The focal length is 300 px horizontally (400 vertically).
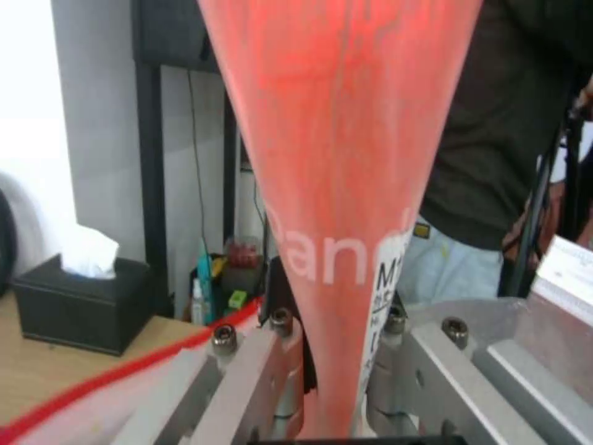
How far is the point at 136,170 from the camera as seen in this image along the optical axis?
76.4cm

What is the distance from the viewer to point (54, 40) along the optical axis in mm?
538

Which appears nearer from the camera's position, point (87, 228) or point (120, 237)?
point (87, 228)

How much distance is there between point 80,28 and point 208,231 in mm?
638

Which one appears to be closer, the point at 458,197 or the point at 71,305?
the point at 71,305

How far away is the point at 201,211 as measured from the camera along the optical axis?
1.05 metres

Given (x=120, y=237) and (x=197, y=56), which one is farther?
(x=120, y=237)

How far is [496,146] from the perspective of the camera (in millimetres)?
753

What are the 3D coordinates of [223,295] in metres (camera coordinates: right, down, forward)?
(-0.263, 0.183, 1.063)

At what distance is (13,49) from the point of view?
55.1 cm

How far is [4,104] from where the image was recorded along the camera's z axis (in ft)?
1.92

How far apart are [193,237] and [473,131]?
0.89 meters

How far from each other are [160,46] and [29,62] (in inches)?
10.91

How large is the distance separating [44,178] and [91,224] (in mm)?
110

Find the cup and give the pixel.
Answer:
(340,155)

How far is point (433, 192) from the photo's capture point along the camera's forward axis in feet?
2.76

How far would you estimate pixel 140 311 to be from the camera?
1.983ft

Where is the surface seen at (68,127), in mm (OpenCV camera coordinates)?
(-457, -149, 587)
